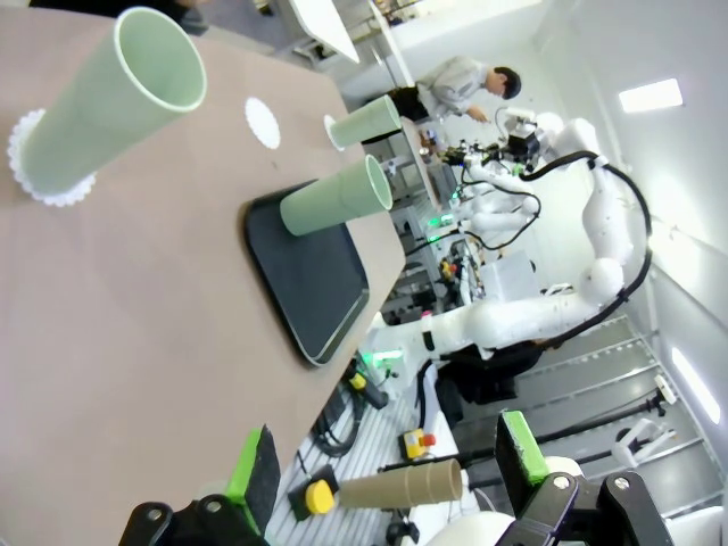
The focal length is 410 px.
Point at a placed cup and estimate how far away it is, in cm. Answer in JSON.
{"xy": [357, 192], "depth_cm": 56.7}
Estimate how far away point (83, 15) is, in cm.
32.1
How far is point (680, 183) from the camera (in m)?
2.58
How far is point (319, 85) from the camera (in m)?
0.99
